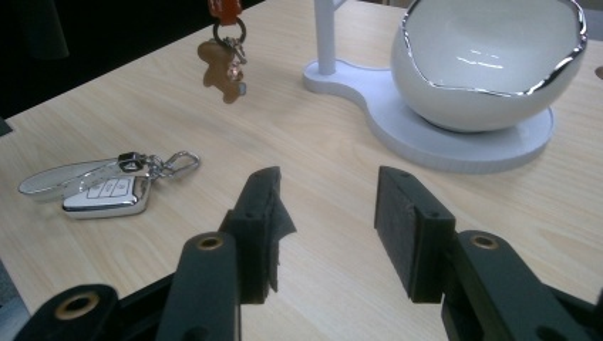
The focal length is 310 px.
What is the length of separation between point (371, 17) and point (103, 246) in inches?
18.84

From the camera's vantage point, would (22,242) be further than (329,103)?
No

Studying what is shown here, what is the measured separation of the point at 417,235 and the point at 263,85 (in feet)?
1.086

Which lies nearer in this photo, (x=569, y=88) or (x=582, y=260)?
(x=582, y=260)

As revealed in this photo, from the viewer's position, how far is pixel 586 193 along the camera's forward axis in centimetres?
22.8

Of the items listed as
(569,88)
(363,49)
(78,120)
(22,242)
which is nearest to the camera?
(22,242)

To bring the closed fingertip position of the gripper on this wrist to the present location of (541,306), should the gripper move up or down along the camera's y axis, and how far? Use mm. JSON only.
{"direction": "down", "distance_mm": 17}

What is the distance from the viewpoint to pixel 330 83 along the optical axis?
34.3 centimetres

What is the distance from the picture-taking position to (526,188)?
0.237 m

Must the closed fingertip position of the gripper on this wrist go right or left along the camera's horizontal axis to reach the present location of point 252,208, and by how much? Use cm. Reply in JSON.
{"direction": "left", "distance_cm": 2.1}

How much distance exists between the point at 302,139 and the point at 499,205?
172mm

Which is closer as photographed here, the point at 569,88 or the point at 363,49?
the point at 569,88

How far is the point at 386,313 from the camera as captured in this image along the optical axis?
18.3cm

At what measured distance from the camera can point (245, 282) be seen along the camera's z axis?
7.5 centimetres

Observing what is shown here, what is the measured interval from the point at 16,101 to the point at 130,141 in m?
0.377

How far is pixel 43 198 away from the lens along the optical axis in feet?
0.794

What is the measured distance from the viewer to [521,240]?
207mm

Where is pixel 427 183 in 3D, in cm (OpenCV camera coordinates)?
(10.2, 1.1, 24.8)

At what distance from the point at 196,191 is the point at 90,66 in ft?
1.605

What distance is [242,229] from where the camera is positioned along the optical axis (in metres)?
0.072

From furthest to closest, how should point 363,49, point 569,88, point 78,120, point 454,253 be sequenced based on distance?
point 363,49 → point 78,120 → point 569,88 → point 454,253

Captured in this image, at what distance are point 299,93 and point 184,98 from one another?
0.139m

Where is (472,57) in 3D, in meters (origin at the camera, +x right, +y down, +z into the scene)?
(0.155, -0.102, 0.277)

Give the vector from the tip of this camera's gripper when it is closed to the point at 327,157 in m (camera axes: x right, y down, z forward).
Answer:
(0.015, -0.019, 0.168)

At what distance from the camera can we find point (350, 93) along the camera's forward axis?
0.334m

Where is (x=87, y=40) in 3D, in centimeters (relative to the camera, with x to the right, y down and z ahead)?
(-39.1, -23.8, 56.2)

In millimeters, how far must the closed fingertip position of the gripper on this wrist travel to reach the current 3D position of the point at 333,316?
109
